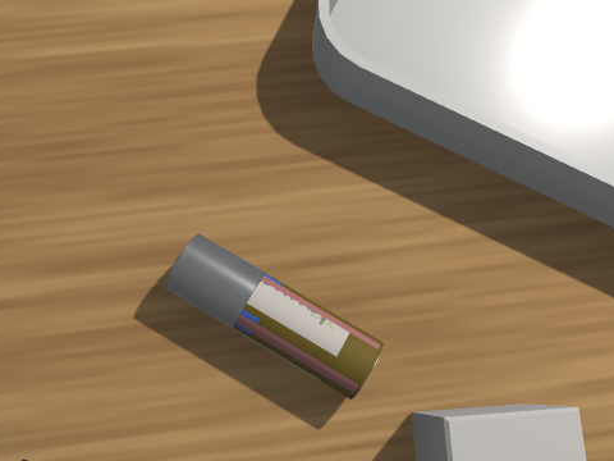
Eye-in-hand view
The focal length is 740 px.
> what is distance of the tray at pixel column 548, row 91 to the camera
10.6 inches.
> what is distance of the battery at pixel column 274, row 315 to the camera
9.0 inches.
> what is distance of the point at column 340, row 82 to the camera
10.1 inches.
